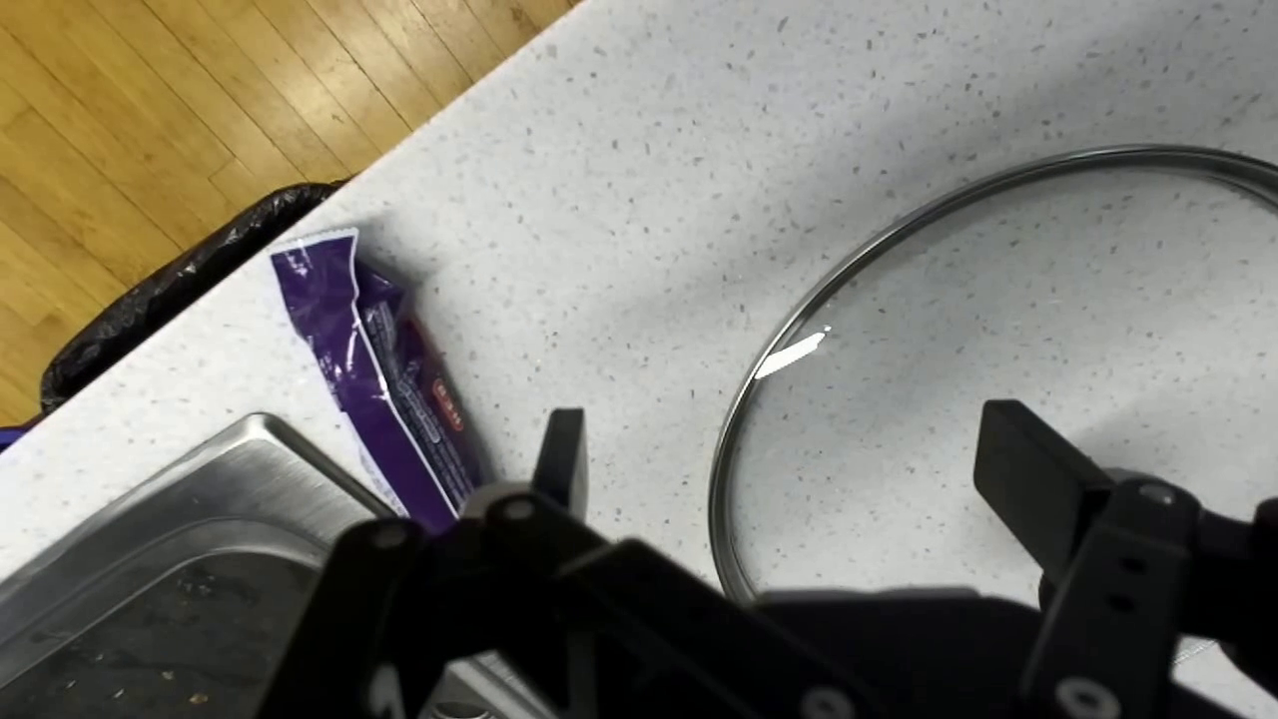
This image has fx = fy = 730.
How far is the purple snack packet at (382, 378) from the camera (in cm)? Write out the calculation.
Real size: about 3.7 cm
Opposite edges: (337, 402), (434, 351)
Size in the image = sqrt((434 - 337)^2 + (402 - 351)^2) = 110 px
Depth = focal length * real size / size in the image = 730 * 3.7 / 110 = 24.6 cm
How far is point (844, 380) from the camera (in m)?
0.286
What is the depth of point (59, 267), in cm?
114.2
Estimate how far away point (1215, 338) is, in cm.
28.6
